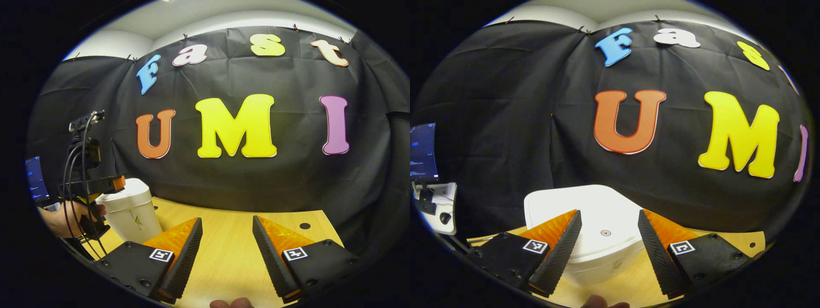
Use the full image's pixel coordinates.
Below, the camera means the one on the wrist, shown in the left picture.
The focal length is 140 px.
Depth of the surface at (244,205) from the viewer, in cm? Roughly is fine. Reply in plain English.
From where the picture was taken, the surface at (244,205) is about 63 centimetres away.
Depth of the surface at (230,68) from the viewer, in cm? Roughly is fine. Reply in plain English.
From where the picture was taken, the surface at (230,68) is about 55 centimetres away.
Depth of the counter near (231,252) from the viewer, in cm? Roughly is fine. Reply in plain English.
From where the picture was taken, the counter near (231,252) is about 37 centimetres away.
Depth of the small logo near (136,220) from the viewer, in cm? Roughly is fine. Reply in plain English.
From where the picture was taken, the small logo near (136,220) is about 37 centimetres away.
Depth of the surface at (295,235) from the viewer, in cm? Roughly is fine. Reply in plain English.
From where the picture was taken, the surface at (295,235) is about 8 centimetres away.
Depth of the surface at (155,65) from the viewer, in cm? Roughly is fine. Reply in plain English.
From where the picture was taken, the surface at (155,65) is about 71 centimetres away.
